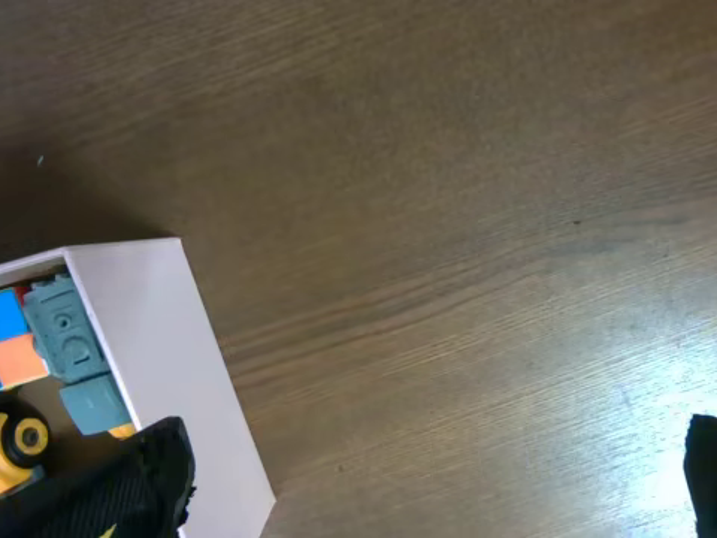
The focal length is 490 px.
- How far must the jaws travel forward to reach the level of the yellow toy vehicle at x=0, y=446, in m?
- 0.133 m.
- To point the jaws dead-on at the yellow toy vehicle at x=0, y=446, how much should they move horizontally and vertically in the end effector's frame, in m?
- 0.243 m left / 0.135 m down.
